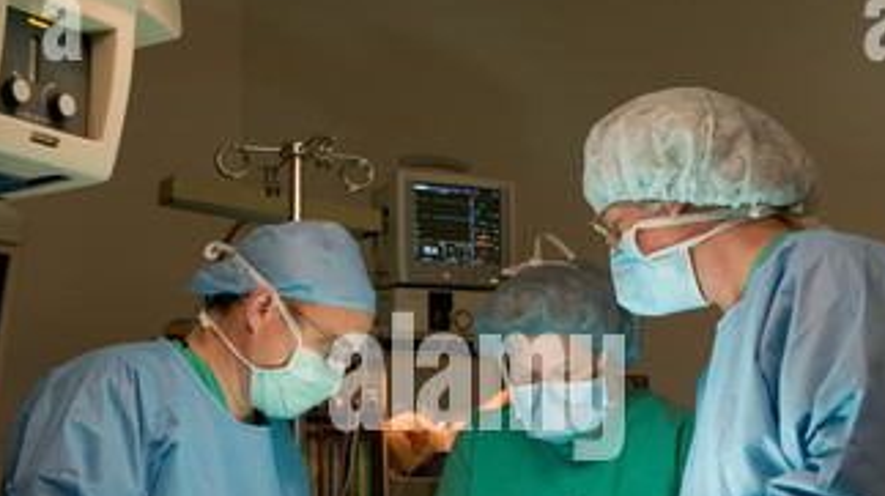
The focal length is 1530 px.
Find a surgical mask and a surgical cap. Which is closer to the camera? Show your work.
Surgical mask: at (286, 379), depth: about 203.7 cm
Surgical cap: at (697, 154), depth: about 171.6 cm
Comparison: 171.6 < 203.7
Closer: surgical cap
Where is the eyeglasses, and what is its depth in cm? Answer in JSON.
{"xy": [620, 217], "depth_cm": 181.0}
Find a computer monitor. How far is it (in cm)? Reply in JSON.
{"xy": [445, 228], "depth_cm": 271.0}
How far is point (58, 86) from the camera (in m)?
1.759
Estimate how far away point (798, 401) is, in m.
1.514
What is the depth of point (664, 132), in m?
1.735
